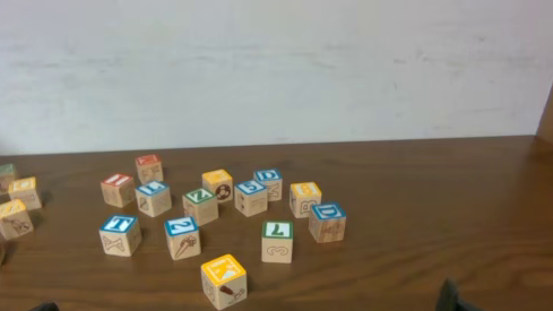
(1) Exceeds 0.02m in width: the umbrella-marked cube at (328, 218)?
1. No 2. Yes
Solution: 2
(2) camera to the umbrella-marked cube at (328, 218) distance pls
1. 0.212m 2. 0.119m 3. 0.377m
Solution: 3
